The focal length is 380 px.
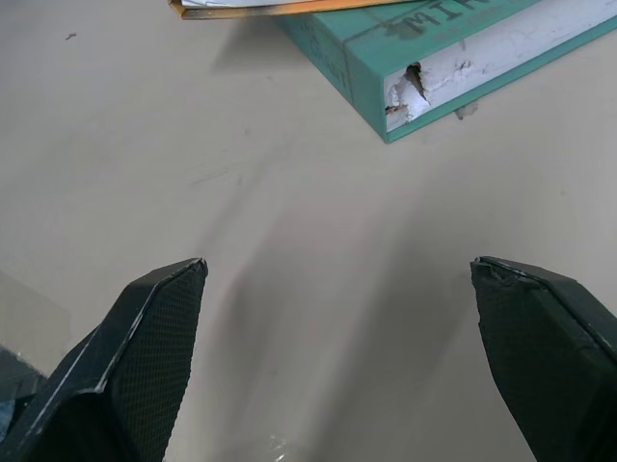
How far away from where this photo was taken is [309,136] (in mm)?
164

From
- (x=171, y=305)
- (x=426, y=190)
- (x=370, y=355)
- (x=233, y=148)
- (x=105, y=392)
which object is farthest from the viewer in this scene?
(x=233, y=148)

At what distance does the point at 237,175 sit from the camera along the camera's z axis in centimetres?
16.1

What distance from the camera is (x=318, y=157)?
0.156m

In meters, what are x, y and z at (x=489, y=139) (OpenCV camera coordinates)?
(0.068, -0.034, 0.139)

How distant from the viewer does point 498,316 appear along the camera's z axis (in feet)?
0.276

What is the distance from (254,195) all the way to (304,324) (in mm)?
59

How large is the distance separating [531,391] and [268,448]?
67 mm

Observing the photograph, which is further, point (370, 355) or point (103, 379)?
point (370, 355)

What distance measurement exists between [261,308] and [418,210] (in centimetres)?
6.3

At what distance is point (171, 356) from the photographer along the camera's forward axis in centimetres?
7.6

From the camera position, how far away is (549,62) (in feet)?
0.498

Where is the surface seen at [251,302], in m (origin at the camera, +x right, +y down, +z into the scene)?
(-0.017, 0.024, 0.126)

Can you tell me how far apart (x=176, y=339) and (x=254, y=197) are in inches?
3.20

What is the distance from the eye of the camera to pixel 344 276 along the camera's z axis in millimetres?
124

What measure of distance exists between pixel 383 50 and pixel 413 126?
0.103 feet

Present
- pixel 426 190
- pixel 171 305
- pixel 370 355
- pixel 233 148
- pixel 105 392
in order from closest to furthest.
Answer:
pixel 105 392 < pixel 171 305 < pixel 370 355 < pixel 426 190 < pixel 233 148

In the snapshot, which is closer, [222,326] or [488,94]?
[222,326]

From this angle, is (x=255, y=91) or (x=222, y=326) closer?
(x=222, y=326)

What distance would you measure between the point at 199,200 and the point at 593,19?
0.577 feet

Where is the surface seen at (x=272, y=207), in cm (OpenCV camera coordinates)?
(-1.2, -0.9, 14.7)

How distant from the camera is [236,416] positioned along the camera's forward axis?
0.107m

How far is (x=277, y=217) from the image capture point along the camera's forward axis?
144mm
